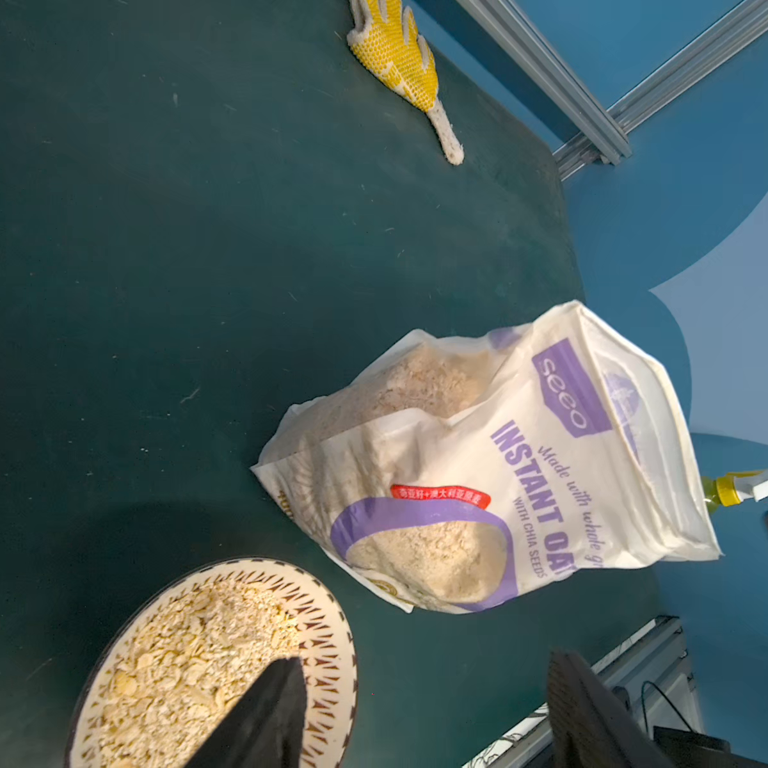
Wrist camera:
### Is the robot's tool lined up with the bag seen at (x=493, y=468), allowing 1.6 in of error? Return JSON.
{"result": true}

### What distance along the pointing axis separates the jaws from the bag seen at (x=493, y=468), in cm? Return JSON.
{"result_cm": 8.2}

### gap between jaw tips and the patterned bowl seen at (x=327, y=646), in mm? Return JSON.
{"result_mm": 140}

